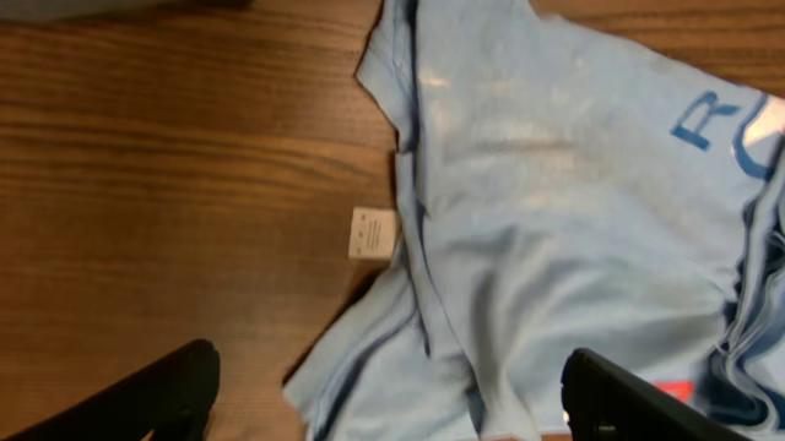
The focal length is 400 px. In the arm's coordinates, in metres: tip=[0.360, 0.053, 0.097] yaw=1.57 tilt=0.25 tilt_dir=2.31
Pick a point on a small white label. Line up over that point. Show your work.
Small white label: at (371, 233)
Going straight down, the gripper lands at: (351, 228)
Error right in the picture ≈ 0.009 m
Error up in the picture ≈ -0.004 m
Picture right, in the arm's axes = (cos(yaw), sin(yaw)) = (cos(1.57), sin(1.57)) = (0.001, 1.000)
Picture up, in the arm's axes = (-sin(yaw), cos(yaw)) = (-1.000, 0.001)
Move = error right × picture right + error up × picture up = 0.009 × (0.001, 1.000) + (-0.004) × (-1.000, 0.001) = (0.004, 0.009) m
Target = tip + move = (0.360, 0.053) + (0.004, 0.009) = (0.364, 0.062) m
Length of the move = √(0.004² + 0.009²) = 0.010 m
Already lined up (within 0.02 m)? 0.010 < 0.02, so yes
